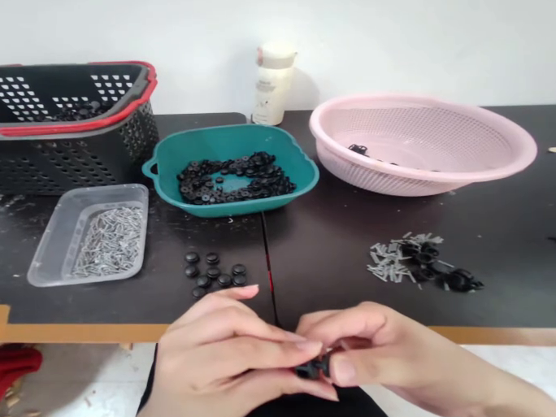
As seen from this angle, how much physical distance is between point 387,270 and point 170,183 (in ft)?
1.045

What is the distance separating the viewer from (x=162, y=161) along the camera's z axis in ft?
1.148

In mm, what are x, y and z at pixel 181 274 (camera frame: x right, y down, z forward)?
(-121, 109, 309)

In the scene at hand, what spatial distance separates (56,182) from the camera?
32.3 cm

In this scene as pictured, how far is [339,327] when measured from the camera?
0.606 feet

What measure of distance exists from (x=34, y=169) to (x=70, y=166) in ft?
0.183

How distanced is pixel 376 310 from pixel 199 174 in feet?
1.108

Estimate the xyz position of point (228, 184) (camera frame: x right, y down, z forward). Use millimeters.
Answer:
(-83, -52, 416)

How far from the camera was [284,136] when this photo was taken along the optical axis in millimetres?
402

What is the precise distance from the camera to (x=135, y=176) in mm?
353

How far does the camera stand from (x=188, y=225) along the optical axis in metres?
0.354

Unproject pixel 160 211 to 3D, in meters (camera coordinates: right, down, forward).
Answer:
(-0.178, 0.007, 0.366)

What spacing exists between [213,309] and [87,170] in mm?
303

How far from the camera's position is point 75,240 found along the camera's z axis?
29.2cm

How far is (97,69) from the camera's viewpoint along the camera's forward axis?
352 millimetres

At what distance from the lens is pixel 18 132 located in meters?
0.215
